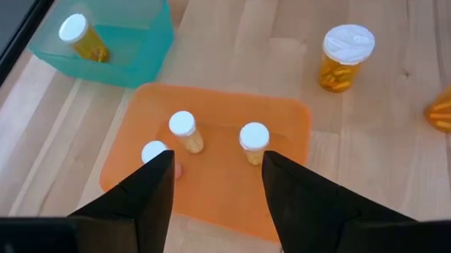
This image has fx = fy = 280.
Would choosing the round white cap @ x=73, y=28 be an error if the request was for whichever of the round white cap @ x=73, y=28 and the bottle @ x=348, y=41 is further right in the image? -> Yes.
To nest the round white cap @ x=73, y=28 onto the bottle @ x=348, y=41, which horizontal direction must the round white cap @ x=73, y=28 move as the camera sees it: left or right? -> Right.
